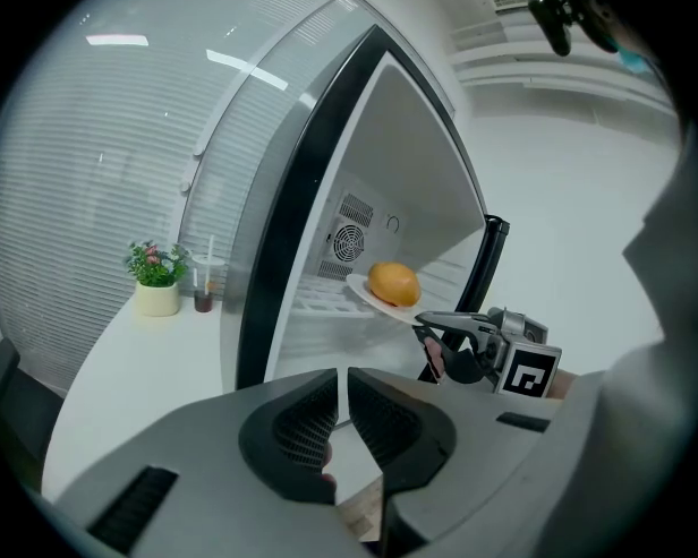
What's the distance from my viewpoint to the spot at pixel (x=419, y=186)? Approx. 278 millimeters.
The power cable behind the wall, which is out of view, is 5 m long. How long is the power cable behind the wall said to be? 5 m long
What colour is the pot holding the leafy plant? The plant pot is cream or pale yellow.
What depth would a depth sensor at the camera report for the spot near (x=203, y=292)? Approx. 399 millimeters.
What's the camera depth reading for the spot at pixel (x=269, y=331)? Approx. 102 millimeters.
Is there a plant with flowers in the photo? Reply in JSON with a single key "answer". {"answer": "yes"}
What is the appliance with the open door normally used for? It is normally used to keep food and drinks cold.
